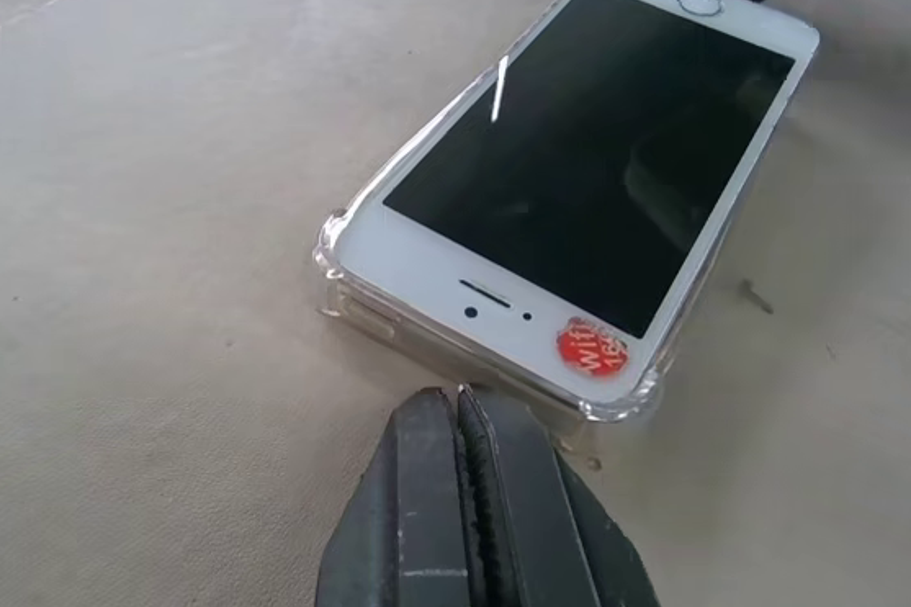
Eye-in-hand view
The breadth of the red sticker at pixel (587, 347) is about 11 mm.
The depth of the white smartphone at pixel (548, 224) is 115 mm.
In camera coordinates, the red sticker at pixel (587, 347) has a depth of 103 mm.
